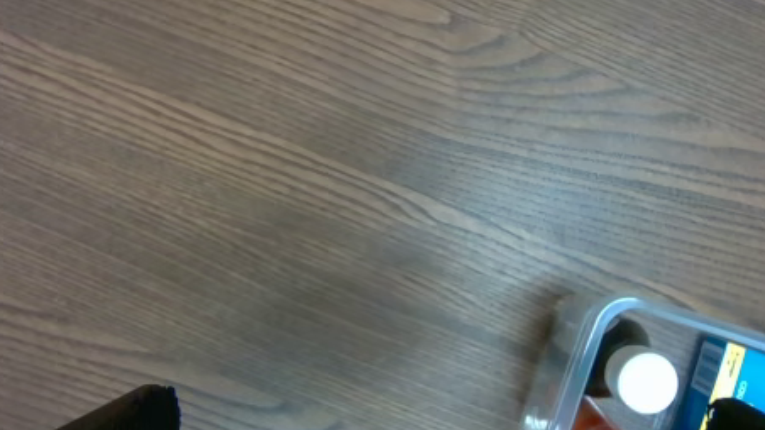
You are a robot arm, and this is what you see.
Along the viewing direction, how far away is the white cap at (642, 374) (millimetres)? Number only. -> 261
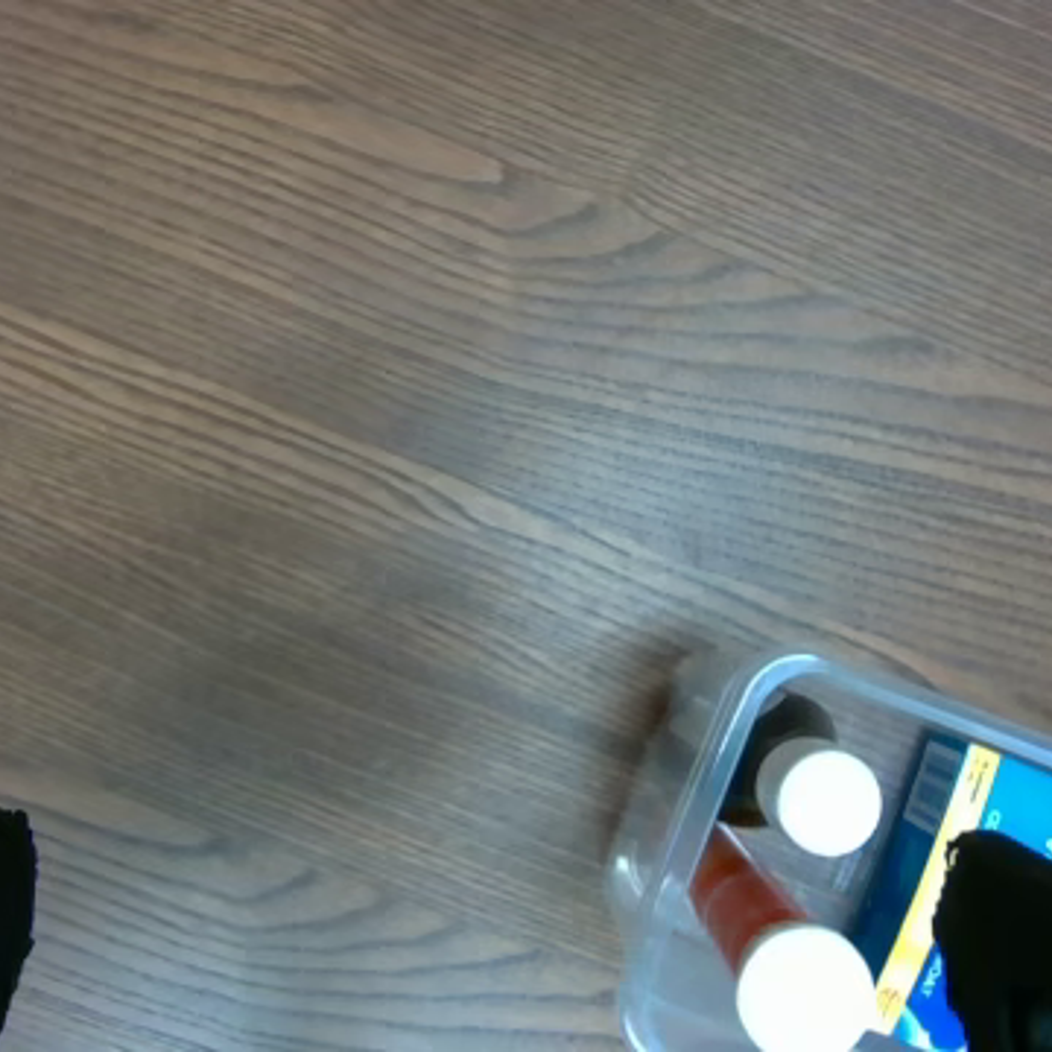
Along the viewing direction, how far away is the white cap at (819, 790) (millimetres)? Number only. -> 261
